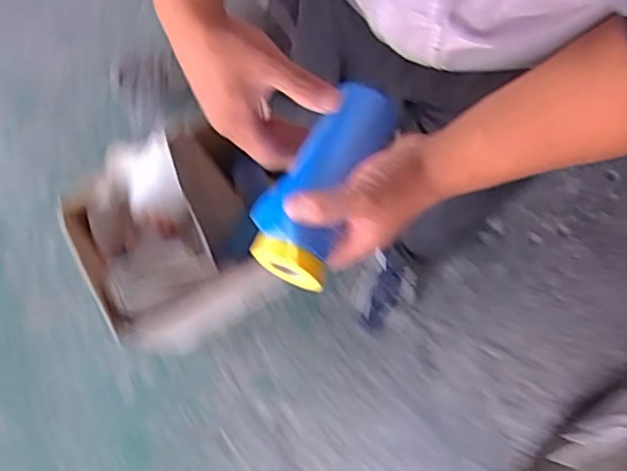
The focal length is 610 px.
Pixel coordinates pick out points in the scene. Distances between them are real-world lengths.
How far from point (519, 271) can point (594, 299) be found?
0.169 meters

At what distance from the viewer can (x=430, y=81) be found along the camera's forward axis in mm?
635

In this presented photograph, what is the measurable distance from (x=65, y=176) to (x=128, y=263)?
50.4 centimetres

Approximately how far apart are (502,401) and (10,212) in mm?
1179

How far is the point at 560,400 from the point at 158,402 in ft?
2.738

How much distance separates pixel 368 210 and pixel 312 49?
13.75 inches

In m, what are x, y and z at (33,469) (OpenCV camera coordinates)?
(-0.624, 0.523, 1.352)

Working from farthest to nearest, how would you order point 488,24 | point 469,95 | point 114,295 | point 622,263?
point 622,263, point 114,295, point 469,95, point 488,24

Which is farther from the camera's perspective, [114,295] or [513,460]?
[513,460]

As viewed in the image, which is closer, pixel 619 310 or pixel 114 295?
pixel 114 295

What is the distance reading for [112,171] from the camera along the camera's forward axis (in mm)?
1072

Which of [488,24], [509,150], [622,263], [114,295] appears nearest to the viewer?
[488,24]

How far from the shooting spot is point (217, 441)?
1.268 metres

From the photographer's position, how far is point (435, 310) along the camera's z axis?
1.301 meters

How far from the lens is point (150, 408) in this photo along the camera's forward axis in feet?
4.134

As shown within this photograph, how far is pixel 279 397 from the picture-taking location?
1299 millimetres

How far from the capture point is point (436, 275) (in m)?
1.312

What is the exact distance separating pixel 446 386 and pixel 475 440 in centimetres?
12.0

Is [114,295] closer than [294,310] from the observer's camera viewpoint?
Yes

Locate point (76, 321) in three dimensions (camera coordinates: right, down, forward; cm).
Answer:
(-53.2, 19.3, 135.9)

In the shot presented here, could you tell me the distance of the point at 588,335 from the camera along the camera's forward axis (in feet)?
4.237

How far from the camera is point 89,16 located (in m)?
1.501

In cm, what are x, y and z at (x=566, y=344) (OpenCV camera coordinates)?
(54.0, 23.2, 129.2)
